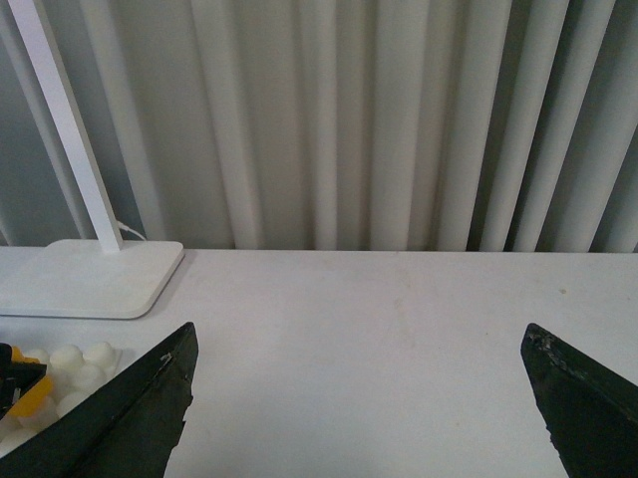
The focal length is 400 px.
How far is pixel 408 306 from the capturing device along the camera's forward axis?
0.49 meters

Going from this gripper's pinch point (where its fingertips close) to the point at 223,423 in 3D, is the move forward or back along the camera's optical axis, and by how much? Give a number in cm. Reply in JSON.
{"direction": "forward", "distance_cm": 25.4}

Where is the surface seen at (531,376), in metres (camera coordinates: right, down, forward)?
(0.051, 0.032, 0.095)

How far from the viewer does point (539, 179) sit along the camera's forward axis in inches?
22.14

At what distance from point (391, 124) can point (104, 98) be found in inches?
16.12

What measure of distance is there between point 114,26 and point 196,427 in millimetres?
485

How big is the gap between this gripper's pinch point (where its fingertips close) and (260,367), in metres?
0.34

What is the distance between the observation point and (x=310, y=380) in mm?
395

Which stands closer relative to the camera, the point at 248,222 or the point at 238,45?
the point at 238,45

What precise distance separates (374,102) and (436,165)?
0.14 m

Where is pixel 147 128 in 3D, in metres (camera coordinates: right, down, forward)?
(-0.254, -0.170, 0.582)

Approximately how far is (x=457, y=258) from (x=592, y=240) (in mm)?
232

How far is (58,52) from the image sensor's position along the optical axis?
43.9 centimetres

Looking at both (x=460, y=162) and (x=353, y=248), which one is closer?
(x=460, y=162)

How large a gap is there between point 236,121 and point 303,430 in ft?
1.31

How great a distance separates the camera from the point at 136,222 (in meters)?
0.68

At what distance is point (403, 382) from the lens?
1.277 feet

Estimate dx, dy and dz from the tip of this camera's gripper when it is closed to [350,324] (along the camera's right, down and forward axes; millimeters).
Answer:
(29, 72, 367)

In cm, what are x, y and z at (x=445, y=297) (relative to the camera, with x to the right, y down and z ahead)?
(16.1, 6.8, 50.8)

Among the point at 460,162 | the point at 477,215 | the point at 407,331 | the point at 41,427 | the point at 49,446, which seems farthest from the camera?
the point at 477,215

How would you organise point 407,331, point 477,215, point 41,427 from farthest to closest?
point 477,215, point 407,331, point 41,427

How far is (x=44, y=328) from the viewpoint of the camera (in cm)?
46.9

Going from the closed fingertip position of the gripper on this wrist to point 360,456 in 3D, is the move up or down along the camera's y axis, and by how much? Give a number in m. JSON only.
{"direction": "down", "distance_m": 0.153}

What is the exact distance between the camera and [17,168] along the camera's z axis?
2.065ft

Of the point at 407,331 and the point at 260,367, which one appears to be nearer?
the point at 260,367

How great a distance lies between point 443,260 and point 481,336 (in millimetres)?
159

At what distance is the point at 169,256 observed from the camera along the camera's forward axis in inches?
22.60
